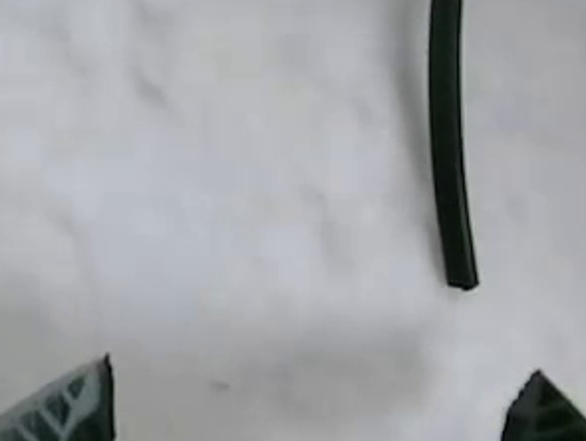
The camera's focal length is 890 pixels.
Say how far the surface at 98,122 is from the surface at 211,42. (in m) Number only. 0.023
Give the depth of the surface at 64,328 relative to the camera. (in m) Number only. 0.153
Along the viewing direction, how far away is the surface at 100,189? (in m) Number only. 0.150
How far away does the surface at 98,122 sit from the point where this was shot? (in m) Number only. 0.149
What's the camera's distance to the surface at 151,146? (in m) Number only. 0.148
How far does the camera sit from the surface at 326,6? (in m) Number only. 0.143
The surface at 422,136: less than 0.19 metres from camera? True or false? true
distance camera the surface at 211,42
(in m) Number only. 0.146
